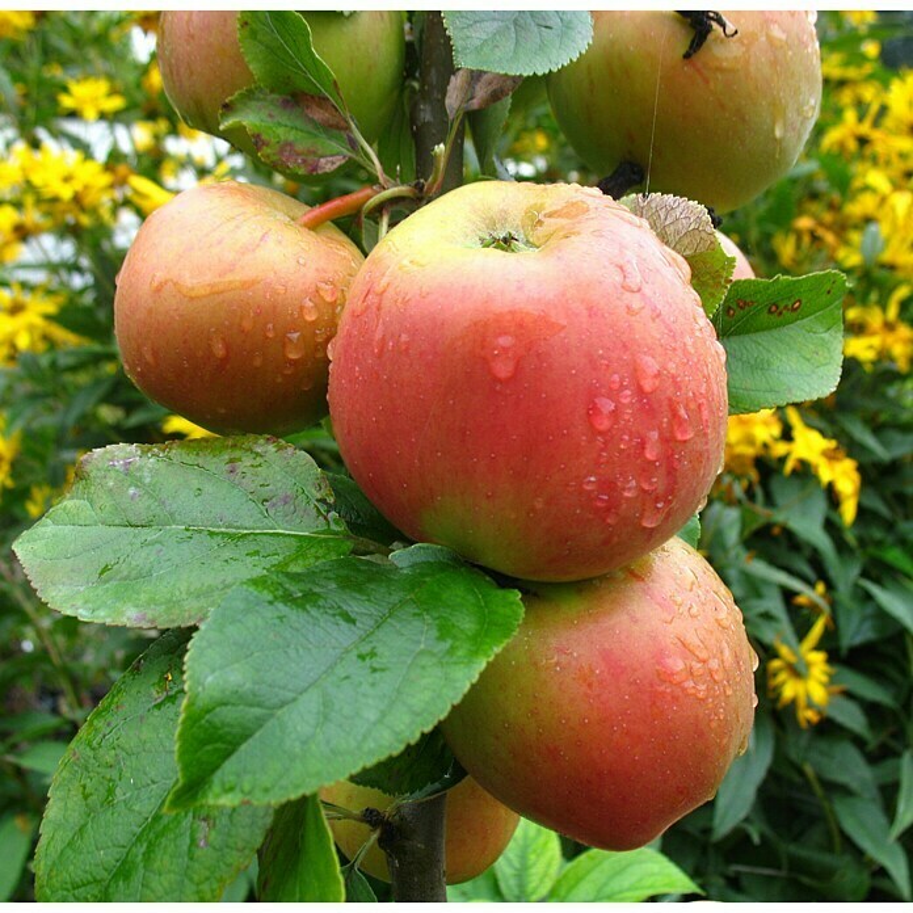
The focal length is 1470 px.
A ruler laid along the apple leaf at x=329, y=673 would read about 6.3 cm.
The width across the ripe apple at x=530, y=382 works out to 7.5 cm.
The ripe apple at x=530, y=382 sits 26.3 cm from the camera.
